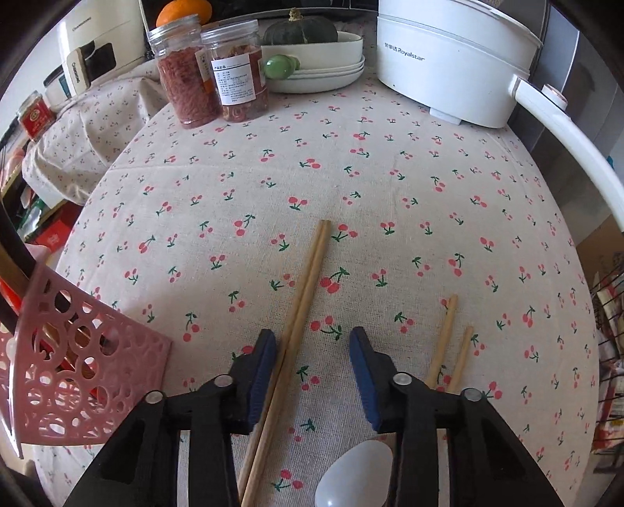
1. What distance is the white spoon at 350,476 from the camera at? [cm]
9.1 cm
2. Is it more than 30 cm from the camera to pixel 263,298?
no
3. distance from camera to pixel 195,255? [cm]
15.0 cm
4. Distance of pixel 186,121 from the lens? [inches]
8.5 in
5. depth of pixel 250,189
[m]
0.174 m
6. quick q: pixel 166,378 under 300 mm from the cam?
yes
